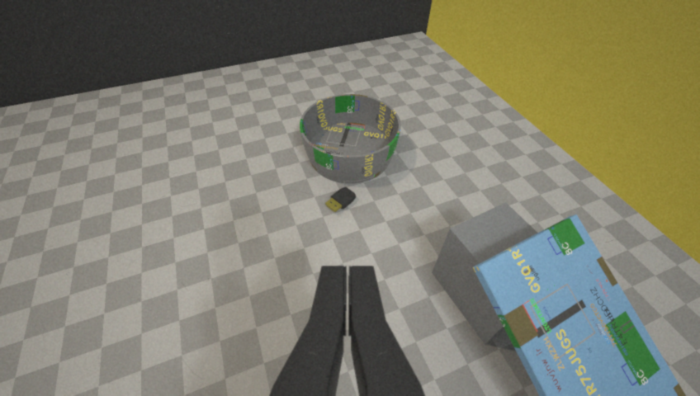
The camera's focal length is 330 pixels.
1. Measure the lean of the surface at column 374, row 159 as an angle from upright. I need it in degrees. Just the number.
4
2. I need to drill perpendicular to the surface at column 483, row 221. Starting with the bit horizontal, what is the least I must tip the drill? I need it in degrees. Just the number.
90
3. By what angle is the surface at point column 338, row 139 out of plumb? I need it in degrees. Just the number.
90
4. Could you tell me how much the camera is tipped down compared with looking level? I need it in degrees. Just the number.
50
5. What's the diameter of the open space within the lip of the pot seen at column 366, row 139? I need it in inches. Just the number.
3.9
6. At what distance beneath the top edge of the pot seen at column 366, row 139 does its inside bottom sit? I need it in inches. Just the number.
1.3
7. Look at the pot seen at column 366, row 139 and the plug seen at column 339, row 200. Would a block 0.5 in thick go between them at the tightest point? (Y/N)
N
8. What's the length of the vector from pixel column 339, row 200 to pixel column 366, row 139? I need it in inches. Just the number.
3.7
